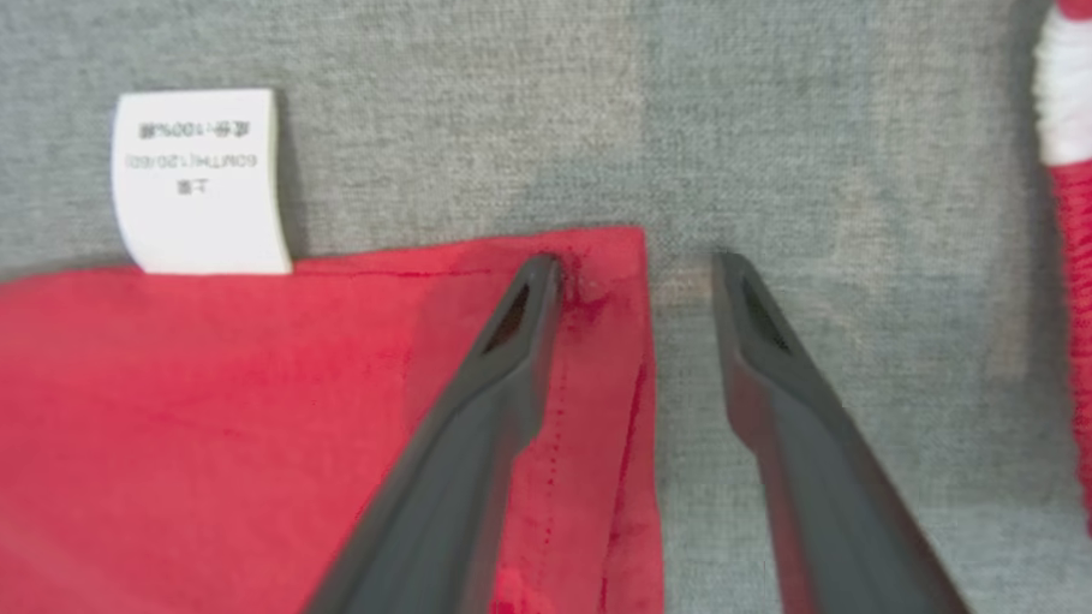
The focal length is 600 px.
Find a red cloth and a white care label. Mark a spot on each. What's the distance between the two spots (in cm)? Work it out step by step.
Red cloth: at (127, 430), depth ≈ 11.6 cm
White care label: at (192, 156), depth ≈ 9.7 cm
Gap across the image ≈ 5.9 cm
Depth gap = 11.6 − 9.7 = 1.9 cm
Straight-line distance = √(gap across the image² + depth gap²) = √(5.9² + 1.9²) = 6.2 cm
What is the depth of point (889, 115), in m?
0.093
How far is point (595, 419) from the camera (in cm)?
10.9
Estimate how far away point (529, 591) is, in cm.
11.7
